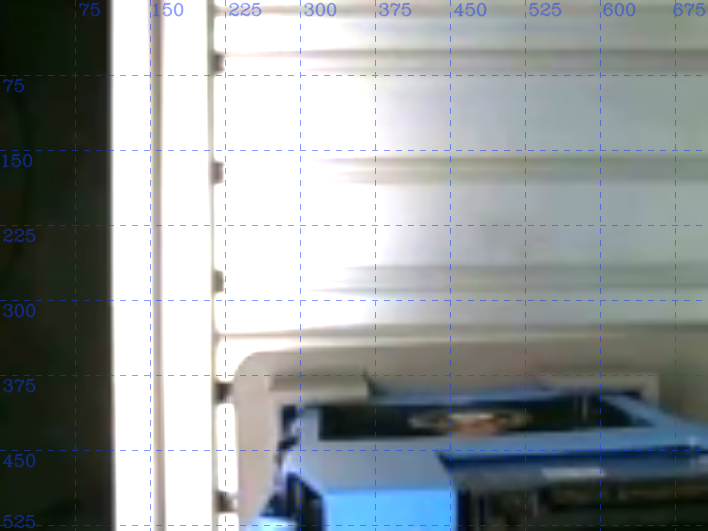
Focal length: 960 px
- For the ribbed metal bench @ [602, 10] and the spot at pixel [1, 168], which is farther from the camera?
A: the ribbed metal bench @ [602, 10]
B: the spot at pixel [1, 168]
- B
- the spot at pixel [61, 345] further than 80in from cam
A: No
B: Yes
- A
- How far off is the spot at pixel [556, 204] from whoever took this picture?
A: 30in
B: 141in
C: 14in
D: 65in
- C
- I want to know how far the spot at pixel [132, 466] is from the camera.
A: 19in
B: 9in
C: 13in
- C
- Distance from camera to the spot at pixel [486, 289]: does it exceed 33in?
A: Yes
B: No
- B
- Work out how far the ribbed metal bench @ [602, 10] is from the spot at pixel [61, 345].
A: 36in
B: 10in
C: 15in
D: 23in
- A
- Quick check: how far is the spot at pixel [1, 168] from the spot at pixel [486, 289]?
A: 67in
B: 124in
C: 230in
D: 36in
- D
